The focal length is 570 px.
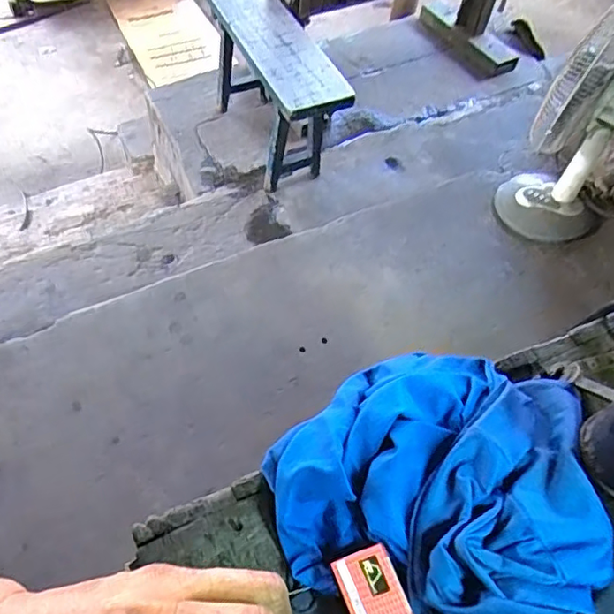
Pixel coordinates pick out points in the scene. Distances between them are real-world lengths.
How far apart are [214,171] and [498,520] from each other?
205.9 cm

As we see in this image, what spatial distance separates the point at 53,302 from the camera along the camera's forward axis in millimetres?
1837

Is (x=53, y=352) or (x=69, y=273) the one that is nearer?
(x=53, y=352)

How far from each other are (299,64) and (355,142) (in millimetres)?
568

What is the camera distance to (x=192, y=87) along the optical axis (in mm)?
2511

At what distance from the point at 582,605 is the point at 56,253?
1945 millimetres

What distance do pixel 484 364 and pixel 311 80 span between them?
1611 mm

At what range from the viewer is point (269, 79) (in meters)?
1.960

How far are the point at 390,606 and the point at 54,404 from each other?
1.237 m

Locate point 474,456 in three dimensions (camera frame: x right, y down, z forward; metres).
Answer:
(0.132, 0.120, 0.470)

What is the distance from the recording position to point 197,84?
2516 millimetres

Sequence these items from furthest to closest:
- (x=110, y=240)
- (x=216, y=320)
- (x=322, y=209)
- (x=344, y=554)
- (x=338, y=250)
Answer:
(x=322, y=209) → (x=110, y=240) → (x=338, y=250) → (x=216, y=320) → (x=344, y=554)

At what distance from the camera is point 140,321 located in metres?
1.569

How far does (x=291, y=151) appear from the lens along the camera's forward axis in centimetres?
234.9

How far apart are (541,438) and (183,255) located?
1690 mm

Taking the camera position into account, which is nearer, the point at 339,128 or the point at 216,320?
the point at 216,320

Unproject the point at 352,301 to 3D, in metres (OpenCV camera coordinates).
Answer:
(0.122, -0.013, 1.658)

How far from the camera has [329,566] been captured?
44.9cm

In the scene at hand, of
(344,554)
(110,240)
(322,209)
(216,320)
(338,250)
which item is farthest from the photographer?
(322,209)

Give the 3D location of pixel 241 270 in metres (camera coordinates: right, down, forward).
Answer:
(-0.198, -0.106, 1.695)

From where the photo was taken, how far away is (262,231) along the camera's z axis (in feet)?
6.883

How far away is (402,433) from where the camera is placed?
48.3cm

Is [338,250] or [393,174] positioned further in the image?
[393,174]
